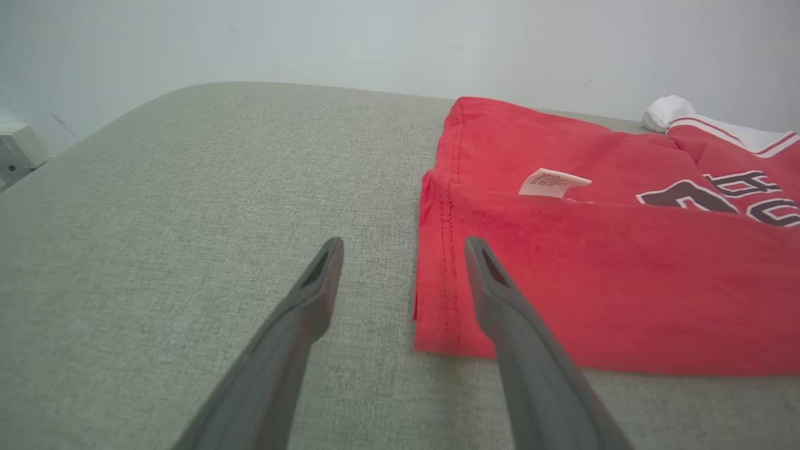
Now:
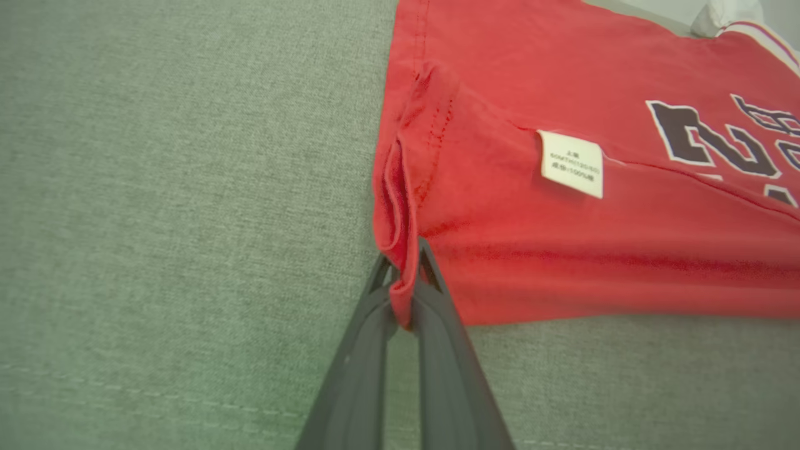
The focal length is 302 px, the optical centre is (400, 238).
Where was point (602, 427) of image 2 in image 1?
out of view
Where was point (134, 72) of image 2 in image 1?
[91, 393]
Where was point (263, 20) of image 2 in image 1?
[237, 287]
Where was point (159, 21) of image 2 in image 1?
[127, 302]
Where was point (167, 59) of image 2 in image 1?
[128, 368]
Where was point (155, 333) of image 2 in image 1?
out of view
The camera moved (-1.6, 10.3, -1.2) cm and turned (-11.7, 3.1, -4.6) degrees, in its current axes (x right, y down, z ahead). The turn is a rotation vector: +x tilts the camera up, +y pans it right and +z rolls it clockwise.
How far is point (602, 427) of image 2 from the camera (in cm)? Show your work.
Match in image 1: out of view, so can't triangulate
Depth ≈ 9.8 cm
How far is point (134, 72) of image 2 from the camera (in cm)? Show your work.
Match in image 1: (91, 393)
Lens distortion: too large to triangulate
Depth ≈ 12.7 cm
